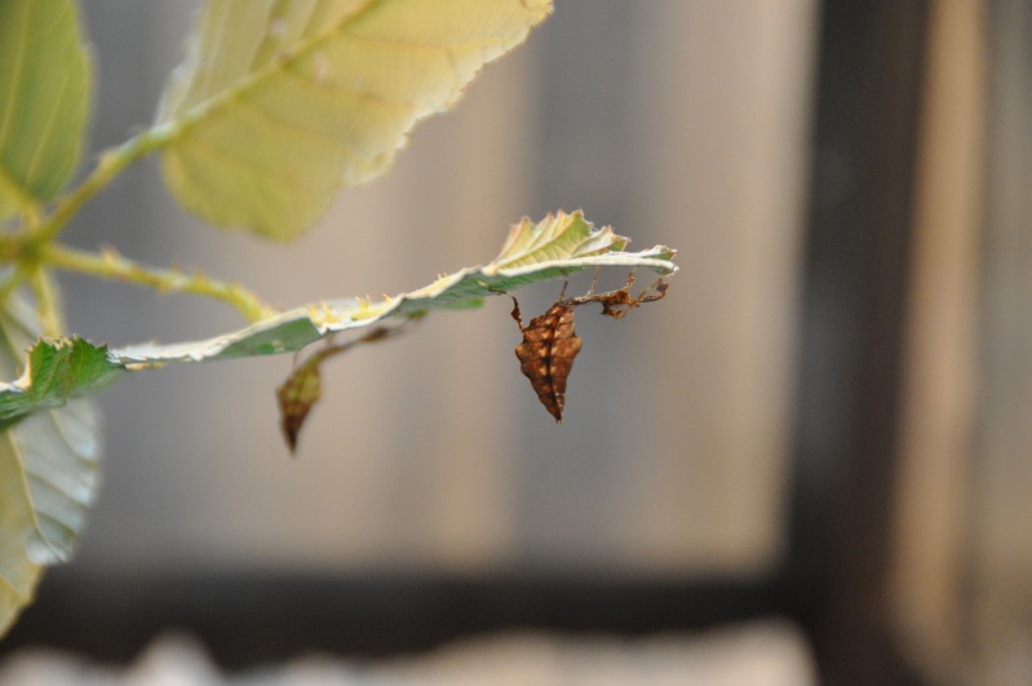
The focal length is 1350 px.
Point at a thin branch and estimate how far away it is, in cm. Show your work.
Location: (155, 277)
Endpoints: (39, 248), (277, 310)
Size in pixels = √((277 - 39)² + (310 - 248)²) = 246 px
True size ≈ 3.2 cm
Distance from the camera = focal length · true size / size in pixels = 1350 · 3.2 / 246 = 17.6 cm
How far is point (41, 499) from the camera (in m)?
0.165
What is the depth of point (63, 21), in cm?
16.9
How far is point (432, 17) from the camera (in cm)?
16.1
